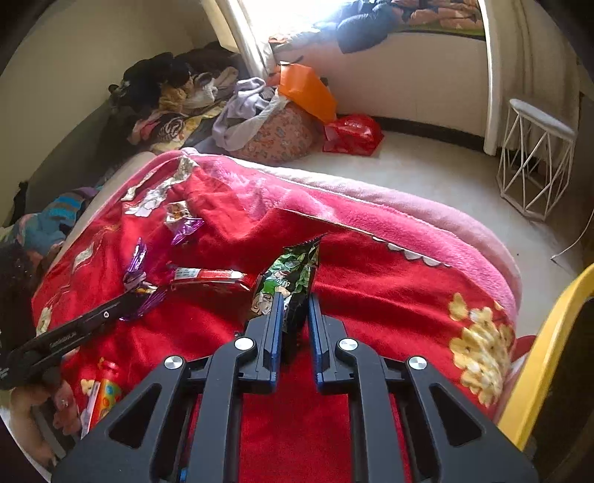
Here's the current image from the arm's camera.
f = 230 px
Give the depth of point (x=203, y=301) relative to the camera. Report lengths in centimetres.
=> 15.7
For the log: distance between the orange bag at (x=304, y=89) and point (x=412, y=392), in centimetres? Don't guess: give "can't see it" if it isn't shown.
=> 134.7
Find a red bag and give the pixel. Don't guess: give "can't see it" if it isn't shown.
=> (x=353, y=134)
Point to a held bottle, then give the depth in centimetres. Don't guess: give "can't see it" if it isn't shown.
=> can't see it
